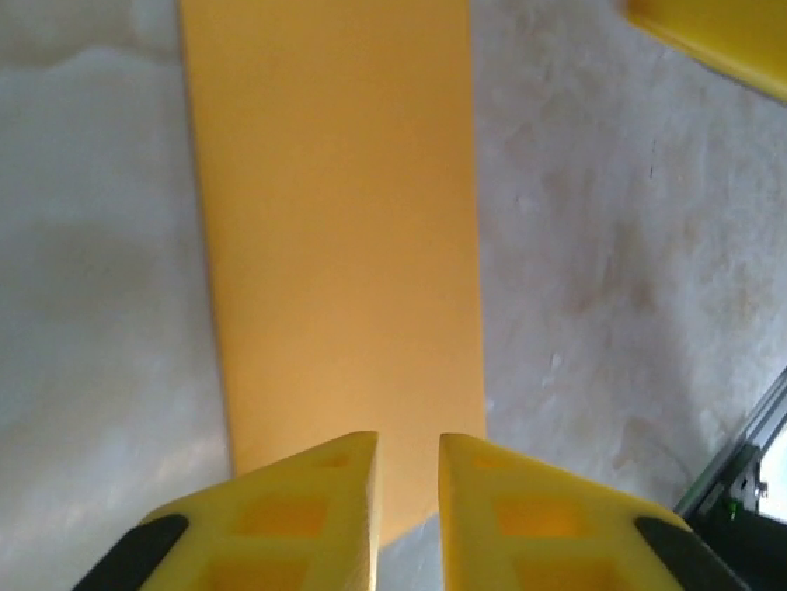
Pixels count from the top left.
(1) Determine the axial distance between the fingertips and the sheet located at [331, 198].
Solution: 7.5cm
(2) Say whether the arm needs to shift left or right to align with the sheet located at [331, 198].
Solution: left
